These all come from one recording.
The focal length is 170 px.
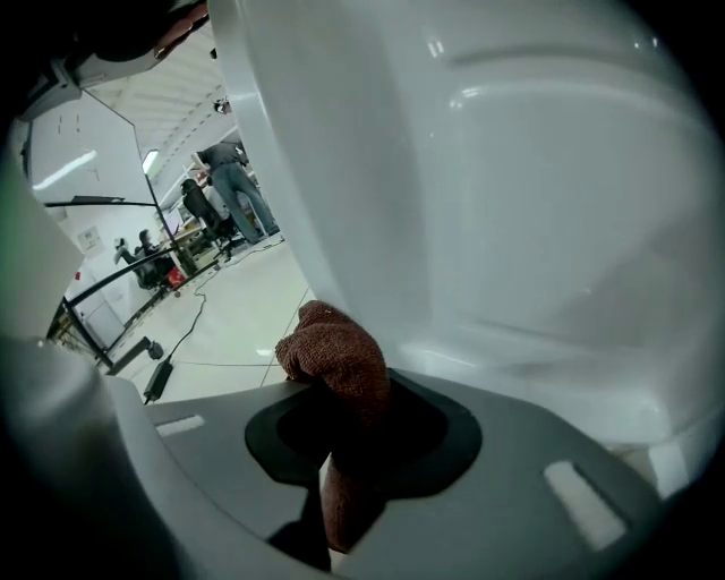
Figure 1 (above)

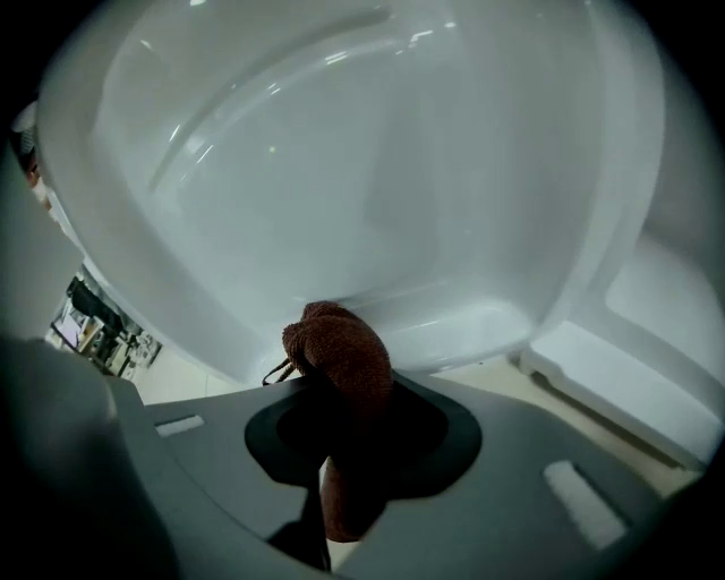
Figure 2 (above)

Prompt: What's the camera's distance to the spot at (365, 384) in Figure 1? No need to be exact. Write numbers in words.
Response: eight centimetres

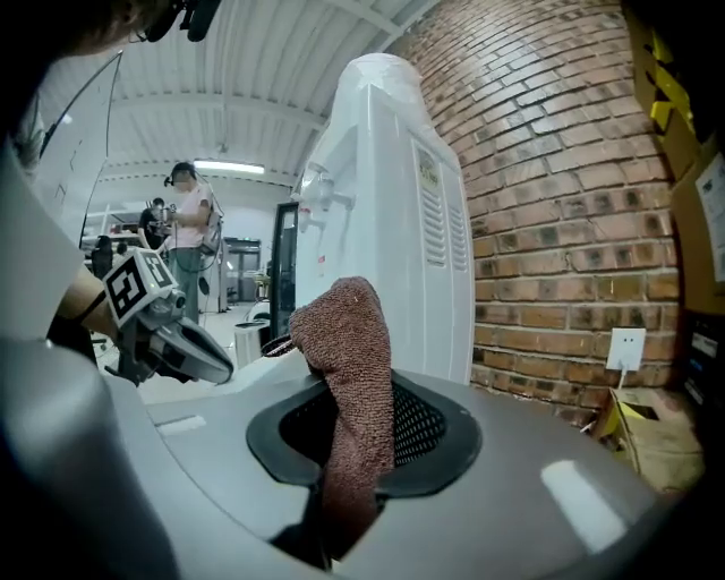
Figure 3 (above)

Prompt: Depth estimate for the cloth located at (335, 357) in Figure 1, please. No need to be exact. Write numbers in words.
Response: eight centimetres

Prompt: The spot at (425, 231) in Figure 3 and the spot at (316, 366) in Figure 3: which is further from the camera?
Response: the spot at (425, 231) in Figure 3

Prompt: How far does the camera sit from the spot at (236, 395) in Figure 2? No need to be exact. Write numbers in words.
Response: six centimetres

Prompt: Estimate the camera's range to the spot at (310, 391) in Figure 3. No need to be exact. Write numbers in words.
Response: seven centimetres

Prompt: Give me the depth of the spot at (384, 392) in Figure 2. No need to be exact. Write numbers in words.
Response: eight centimetres

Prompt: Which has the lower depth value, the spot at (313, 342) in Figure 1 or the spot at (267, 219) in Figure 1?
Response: the spot at (313, 342) in Figure 1

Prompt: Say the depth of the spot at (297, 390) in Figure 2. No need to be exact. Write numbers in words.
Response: seven centimetres

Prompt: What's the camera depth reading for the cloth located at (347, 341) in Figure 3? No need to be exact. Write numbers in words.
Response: nine centimetres

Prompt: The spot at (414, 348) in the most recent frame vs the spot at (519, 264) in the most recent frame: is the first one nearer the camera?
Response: yes

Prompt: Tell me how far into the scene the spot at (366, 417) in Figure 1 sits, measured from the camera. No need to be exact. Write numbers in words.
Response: eight centimetres

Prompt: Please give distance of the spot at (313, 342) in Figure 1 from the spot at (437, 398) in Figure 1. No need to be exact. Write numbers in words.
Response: seven centimetres

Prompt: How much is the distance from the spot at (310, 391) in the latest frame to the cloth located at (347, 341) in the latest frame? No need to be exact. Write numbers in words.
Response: three centimetres

